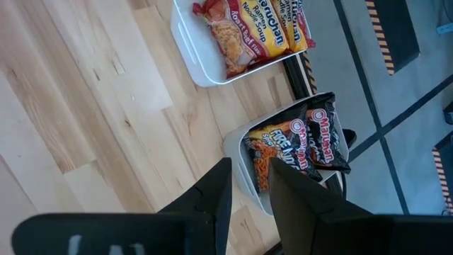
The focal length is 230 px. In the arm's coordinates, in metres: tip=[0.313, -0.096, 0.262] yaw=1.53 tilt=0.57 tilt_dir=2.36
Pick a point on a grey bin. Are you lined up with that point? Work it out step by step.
Grey bin: pixel (241, 159)
Going straight down, the gripper lands at: (167, 148)
Error right in the picture ≈ 0.093 m
Error up in the picture ≈ -0.014 m
Picture right, in the arm's axes = (cos(yaw), sin(yaw)) = (cos(1.53), sin(1.53)) = (0.041, 0.999)
Picture up, in the arm's axes = (-sin(yaw), cos(yaw)) = (-0.999, 0.041)
Move = error right * picture right + error up * picture up = 0.093 * (0.041, 0.999) + (-0.014) * (-0.999, 0.041) = (0.018, 0.092) m
Goal = tip + move = (0.313, -0.096) + (0.018, 0.092) = (0.331, -0.004) m
Distance to move = sqrt(0.018^2 + 0.092^2) = 0.094 m
Lined up (within 0.02 m)? 0.094 >= 0.02, so no
